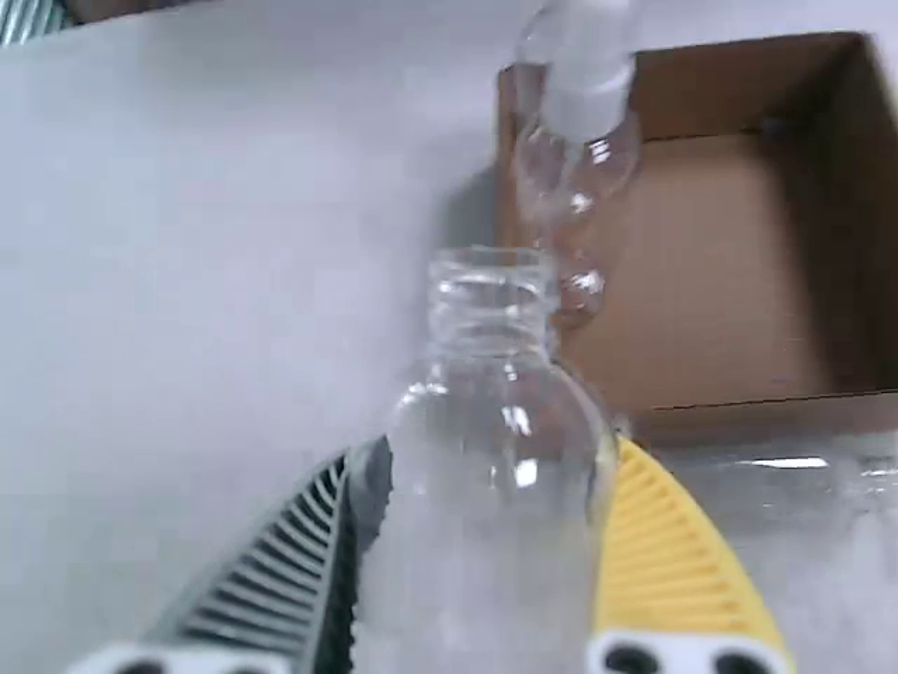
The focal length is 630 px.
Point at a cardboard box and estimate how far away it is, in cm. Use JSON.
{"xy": [747, 323], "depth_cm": 26.6}
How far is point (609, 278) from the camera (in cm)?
28.1
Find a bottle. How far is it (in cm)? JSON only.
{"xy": [578, 115], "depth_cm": 20.6}
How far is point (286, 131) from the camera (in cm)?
34.0
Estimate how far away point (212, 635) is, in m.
0.10
